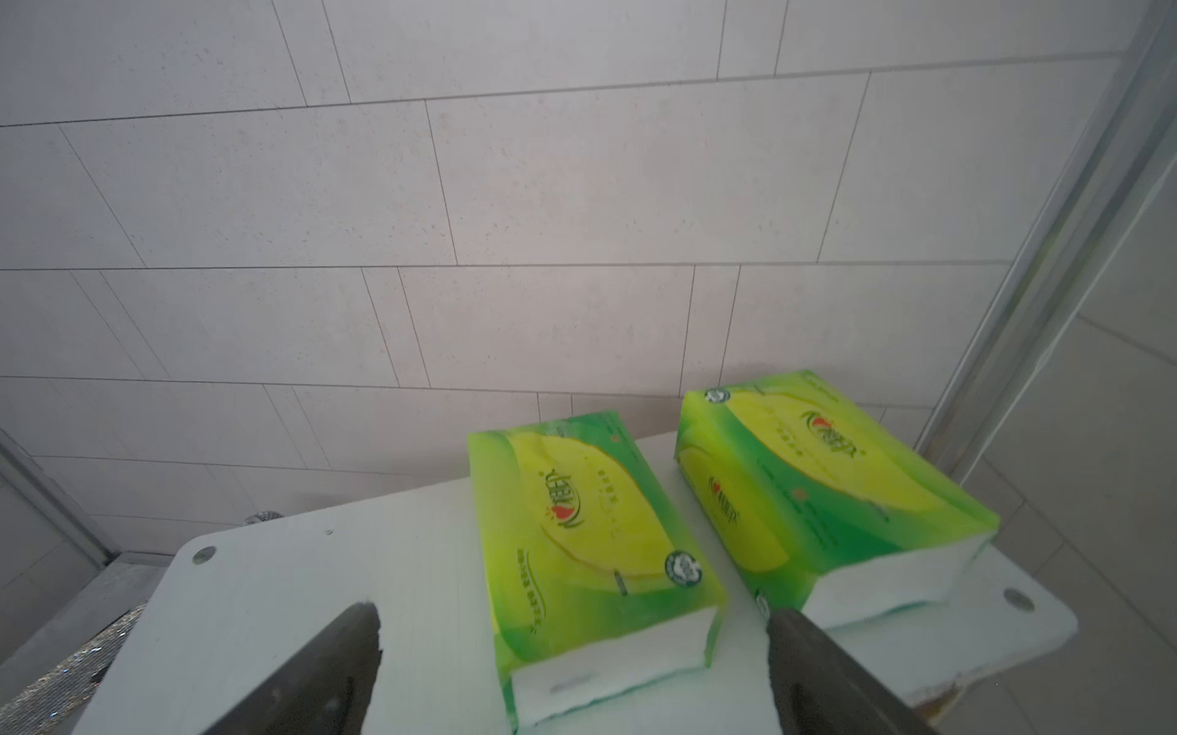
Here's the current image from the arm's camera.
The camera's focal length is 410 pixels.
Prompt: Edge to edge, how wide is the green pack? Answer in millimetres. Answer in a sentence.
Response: Measured across, the green pack comes to 96 mm.

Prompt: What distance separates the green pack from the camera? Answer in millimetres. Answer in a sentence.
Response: In this image, the depth of the green pack is roughly 187 mm.

